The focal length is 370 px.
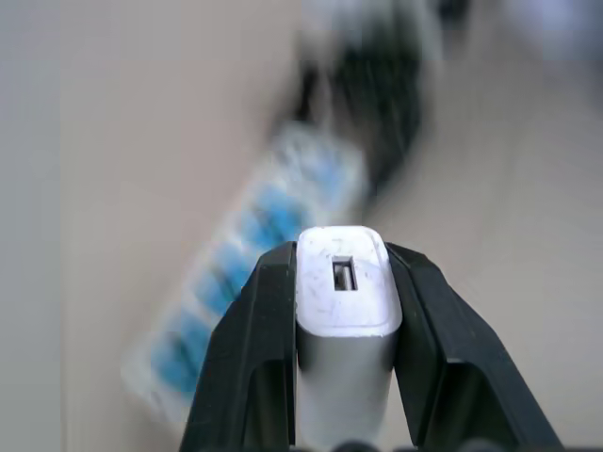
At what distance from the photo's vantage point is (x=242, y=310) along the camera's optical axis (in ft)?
0.242

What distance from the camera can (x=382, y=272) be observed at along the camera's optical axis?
82 millimetres

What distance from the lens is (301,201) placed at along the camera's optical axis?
211 millimetres

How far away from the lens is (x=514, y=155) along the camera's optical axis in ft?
0.741

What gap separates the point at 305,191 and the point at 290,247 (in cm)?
12.1

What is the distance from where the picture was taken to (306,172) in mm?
217

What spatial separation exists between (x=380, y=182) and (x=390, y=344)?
173mm

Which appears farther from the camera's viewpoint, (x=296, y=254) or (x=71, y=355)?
(x=71, y=355)

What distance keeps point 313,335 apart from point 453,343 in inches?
0.99

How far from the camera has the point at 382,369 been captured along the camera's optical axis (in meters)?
0.079

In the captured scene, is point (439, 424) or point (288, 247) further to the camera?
point (288, 247)

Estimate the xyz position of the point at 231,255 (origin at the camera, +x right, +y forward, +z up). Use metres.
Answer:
(-0.039, 0.208, -0.016)

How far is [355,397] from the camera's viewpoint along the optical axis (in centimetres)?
8.4

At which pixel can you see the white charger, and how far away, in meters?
(342, 292), 0.078 meters

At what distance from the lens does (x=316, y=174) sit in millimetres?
215

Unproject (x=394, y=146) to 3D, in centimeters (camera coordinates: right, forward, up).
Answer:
(6.0, 24.0, 5.2)

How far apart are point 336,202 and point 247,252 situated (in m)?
0.058
